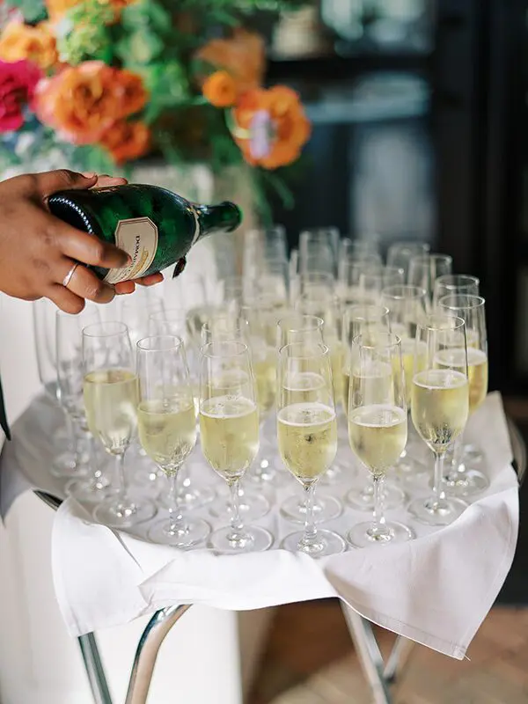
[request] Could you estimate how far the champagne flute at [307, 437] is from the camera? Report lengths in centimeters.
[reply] 135.2
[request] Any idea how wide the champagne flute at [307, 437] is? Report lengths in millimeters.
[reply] 58
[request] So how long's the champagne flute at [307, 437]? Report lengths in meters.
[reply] 0.217
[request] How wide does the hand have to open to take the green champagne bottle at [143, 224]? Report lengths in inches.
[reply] 3.8
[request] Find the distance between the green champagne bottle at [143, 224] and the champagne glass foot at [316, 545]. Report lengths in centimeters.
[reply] 37.3
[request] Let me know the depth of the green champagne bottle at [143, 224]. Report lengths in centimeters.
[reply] 137.4
